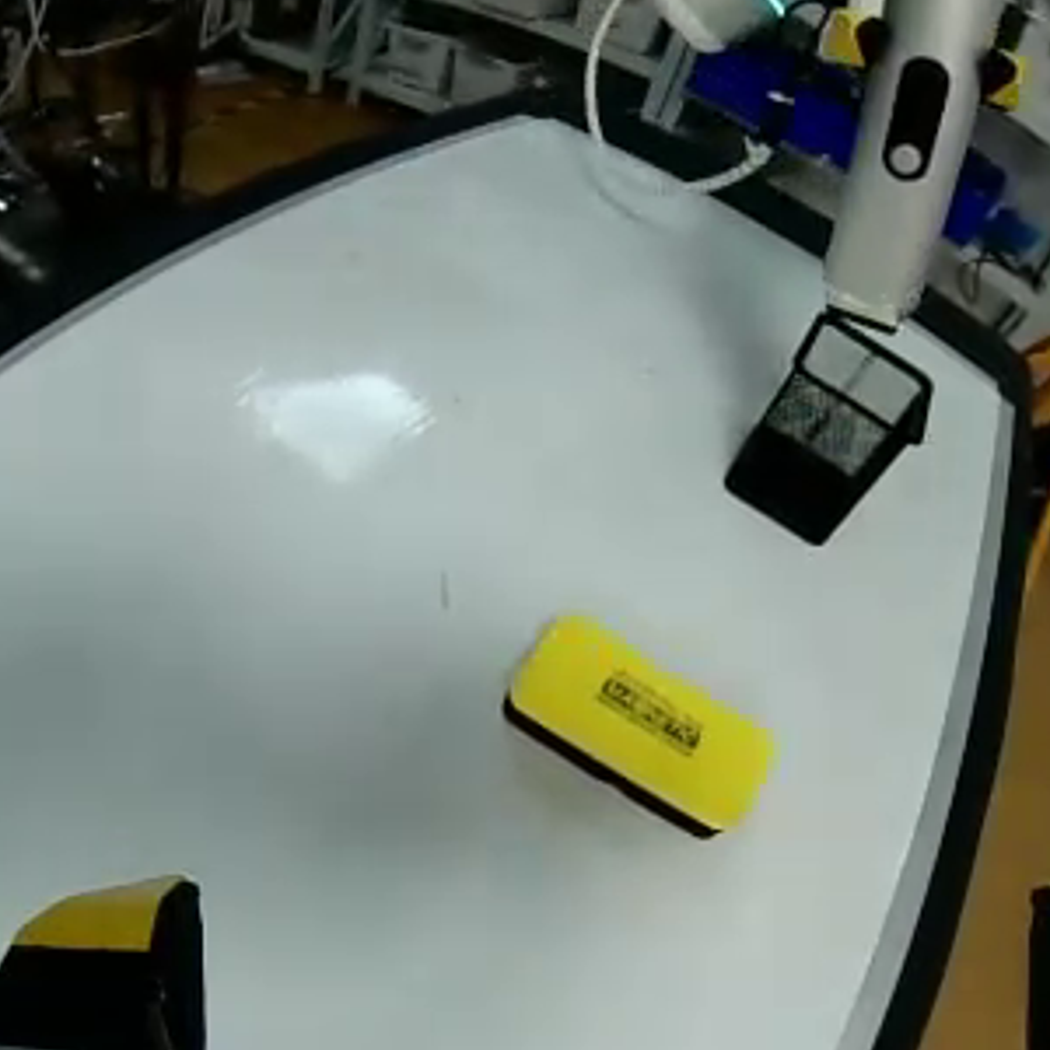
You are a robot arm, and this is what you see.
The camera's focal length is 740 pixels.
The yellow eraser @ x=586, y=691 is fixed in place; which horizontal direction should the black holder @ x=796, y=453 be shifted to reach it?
Left

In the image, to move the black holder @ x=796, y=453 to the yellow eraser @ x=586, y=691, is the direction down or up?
Down

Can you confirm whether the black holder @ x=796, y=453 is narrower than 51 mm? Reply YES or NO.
NO

